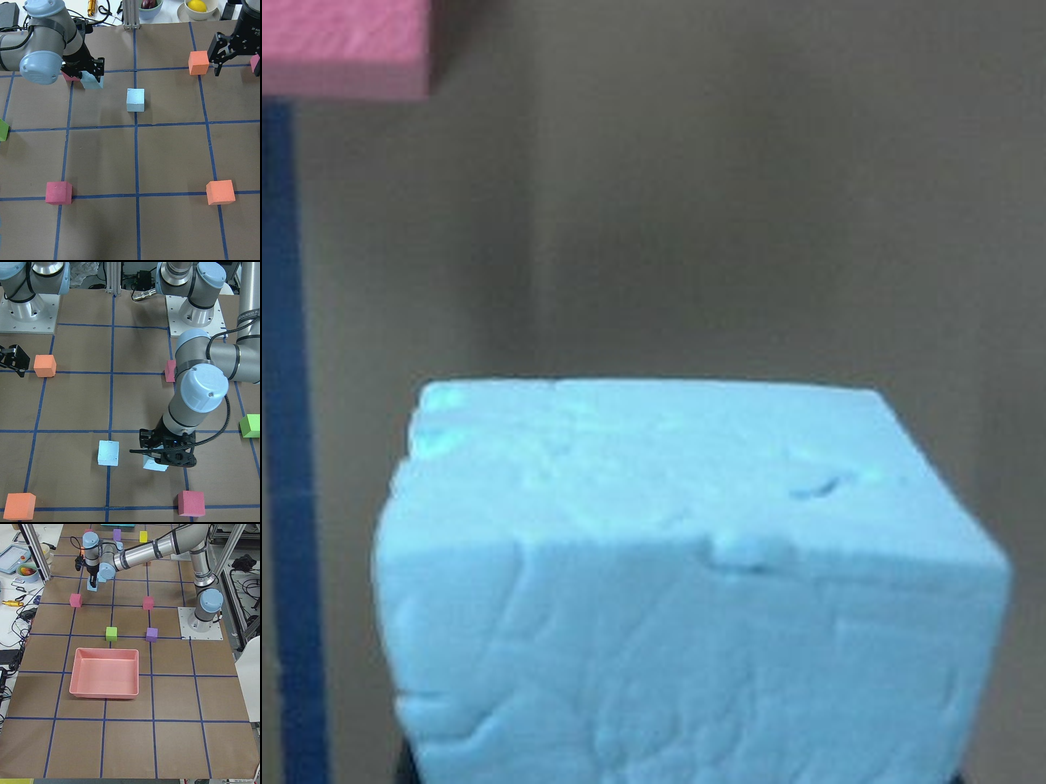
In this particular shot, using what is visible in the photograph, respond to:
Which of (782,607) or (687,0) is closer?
(782,607)

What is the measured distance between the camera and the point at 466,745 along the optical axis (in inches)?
4.69

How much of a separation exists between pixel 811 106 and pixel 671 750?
0.573 feet

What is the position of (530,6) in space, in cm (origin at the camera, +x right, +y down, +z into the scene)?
(-2.6, -8.0, 25.1)

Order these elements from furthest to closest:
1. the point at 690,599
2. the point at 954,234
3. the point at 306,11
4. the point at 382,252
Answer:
the point at 954,234 > the point at 382,252 > the point at 306,11 > the point at 690,599

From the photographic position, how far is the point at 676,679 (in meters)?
0.12

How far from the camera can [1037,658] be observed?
0.953 ft

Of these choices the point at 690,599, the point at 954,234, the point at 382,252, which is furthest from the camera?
the point at 954,234

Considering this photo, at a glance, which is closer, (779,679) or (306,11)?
(779,679)

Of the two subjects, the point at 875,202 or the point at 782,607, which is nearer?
the point at 782,607

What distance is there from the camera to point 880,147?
0.27 m

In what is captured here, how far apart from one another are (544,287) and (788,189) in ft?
0.19

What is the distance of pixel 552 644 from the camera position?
0.12m

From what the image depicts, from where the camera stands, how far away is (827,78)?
264 millimetres

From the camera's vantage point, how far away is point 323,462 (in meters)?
0.26

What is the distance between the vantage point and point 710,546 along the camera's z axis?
0.12 metres

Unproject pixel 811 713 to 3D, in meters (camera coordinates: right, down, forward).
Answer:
(0.015, 0.031, 0.122)

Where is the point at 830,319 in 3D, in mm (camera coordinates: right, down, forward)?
(38, -16, 271)

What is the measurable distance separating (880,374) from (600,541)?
168mm

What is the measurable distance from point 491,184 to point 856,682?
16.0 centimetres

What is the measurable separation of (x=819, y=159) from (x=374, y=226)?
3.79 inches

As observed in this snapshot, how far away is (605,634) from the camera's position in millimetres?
118

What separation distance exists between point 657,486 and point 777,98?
0.511 ft
